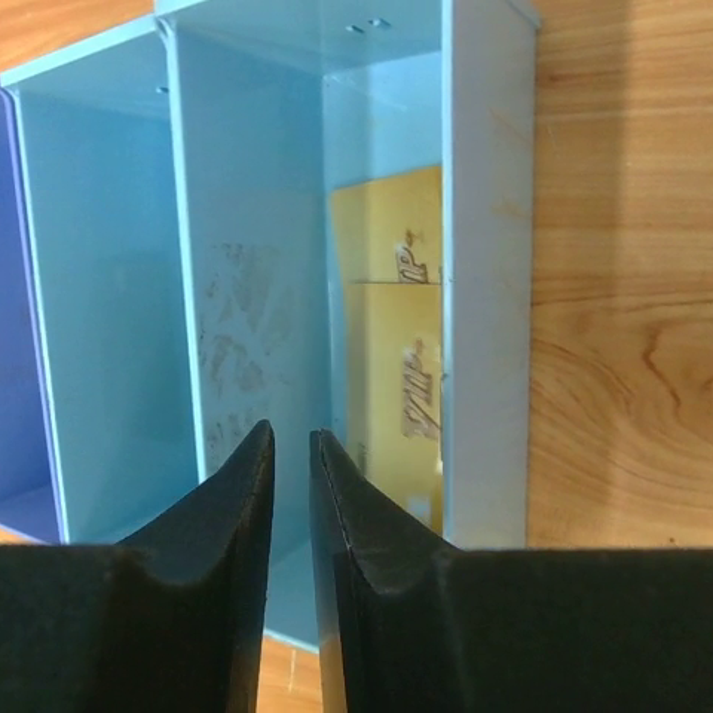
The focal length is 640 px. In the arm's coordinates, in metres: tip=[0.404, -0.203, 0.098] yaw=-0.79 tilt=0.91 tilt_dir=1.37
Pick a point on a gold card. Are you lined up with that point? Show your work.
Gold card: pixel (386, 211)
Where the gripper would land if lowered straight down: (430, 392)
Gap right in the picture ≈ -0.017 m
Gap up in the picture ≈ 0.058 m
Picture right, in the arm's axes = (cos(yaw), sin(yaw)) = (cos(-0.79), sin(-0.79)) = (0.704, -0.710)
Picture up, in the arm's axes = (-sin(yaw), cos(yaw)) = (0.710, 0.704)
Move = gap right · picture right + gap up · picture up = -0.017 · (0.704, -0.710) + 0.058 · (0.710, 0.704) = (0.029, 0.053) m
New position = tip + move = (0.404, -0.203) + (0.029, 0.053) = (0.433, -0.150) m
Distance to move = √(0.029² + 0.053²) = 0.060 m
Lined up (within 0.02 m)? 0.060 ≥ 0.02, so no
